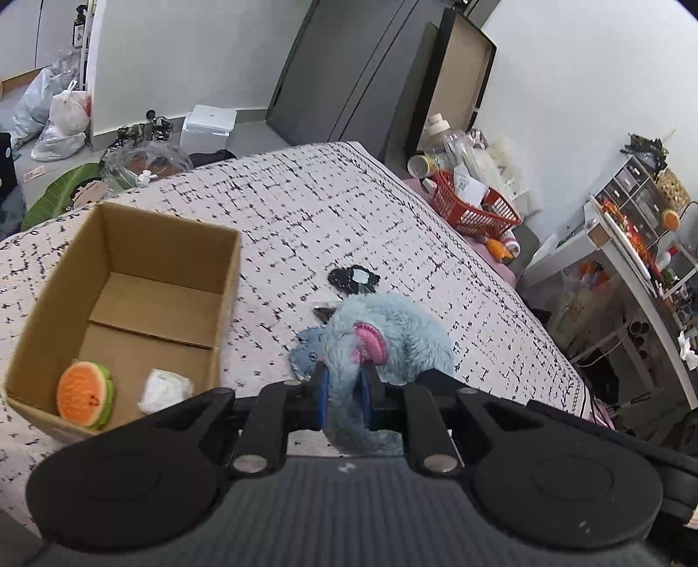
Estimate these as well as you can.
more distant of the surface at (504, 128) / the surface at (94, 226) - The surface at (504, 128).
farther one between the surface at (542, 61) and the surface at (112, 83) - The surface at (112, 83).
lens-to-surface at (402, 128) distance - 70.2 cm.
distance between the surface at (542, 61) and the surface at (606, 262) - 62.7 cm.
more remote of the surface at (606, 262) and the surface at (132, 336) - The surface at (606, 262).
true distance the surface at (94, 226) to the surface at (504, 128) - 105.9 cm.
